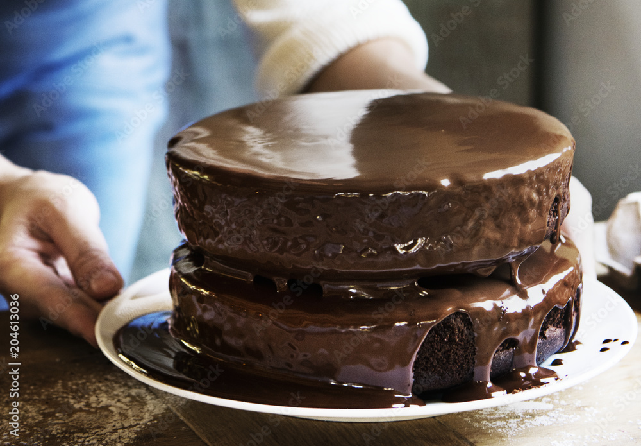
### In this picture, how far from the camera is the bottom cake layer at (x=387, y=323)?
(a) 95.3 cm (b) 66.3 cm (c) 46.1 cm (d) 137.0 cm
(c) 46.1 cm

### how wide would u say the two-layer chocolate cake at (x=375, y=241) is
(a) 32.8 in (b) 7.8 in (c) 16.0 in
(b) 7.8 in

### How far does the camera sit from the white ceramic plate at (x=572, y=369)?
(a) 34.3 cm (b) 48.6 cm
(b) 48.6 cm

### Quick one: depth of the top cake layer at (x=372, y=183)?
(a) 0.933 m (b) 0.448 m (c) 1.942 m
(b) 0.448 m

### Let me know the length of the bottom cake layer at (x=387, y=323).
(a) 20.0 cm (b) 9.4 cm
(a) 20.0 cm

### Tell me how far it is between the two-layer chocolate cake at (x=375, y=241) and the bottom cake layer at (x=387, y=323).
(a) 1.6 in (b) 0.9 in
(a) 1.6 in

